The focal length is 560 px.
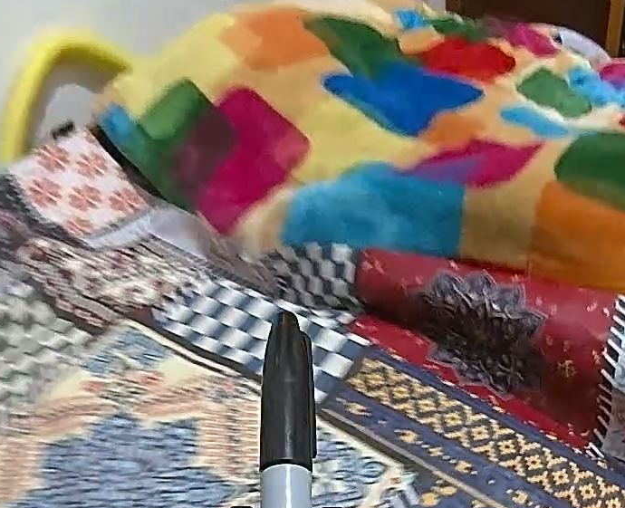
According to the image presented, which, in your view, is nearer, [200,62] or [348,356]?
[348,356]

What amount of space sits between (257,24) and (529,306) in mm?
542

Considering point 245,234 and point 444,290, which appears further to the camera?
point 245,234

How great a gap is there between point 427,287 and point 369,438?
5.80 inches

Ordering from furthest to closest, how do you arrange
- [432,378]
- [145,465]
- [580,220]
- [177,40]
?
[177,40] → [580,220] → [432,378] → [145,465]

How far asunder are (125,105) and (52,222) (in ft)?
0.618

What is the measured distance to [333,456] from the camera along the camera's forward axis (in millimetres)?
289

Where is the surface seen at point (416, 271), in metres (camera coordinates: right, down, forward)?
(0.079, 0.012, 0.422)

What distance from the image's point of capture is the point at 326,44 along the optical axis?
688mm

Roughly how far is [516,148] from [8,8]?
3.793 feet

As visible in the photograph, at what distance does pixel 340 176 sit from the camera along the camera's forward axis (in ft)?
1.707

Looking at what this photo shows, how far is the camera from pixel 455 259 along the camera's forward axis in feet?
1.377

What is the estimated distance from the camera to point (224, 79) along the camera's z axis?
65.6 centimetres

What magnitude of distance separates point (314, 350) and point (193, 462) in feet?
0.354

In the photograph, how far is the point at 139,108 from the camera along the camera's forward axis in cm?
69.6

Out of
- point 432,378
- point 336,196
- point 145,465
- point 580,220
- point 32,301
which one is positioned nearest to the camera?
point 145,465

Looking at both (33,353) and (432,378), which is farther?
(33,353)

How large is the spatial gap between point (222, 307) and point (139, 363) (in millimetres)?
74

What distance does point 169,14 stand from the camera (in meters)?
1.446

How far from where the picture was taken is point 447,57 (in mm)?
757

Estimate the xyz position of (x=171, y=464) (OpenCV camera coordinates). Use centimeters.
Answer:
(-8.0, 11.7, 29.2)

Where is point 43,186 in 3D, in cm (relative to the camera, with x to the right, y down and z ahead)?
(-33.9, -10.1, 65.9)

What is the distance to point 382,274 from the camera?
437 millimetres
